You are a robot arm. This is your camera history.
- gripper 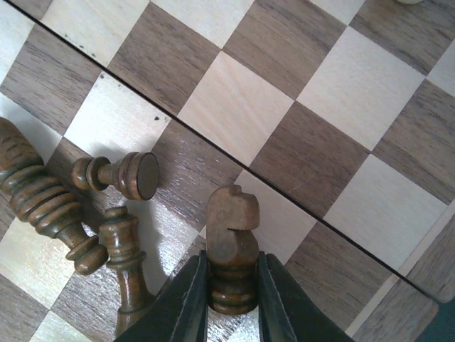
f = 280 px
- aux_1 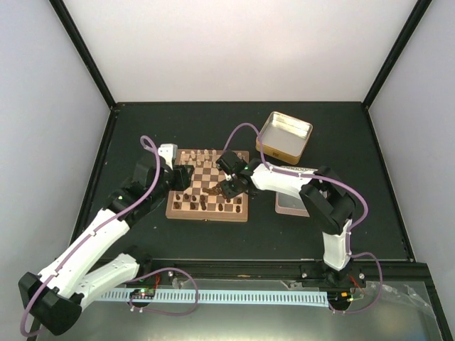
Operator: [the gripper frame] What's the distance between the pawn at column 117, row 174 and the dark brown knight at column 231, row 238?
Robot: around 4.0 centimeters
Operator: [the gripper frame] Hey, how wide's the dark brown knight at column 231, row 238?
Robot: around 1.7 centimeters
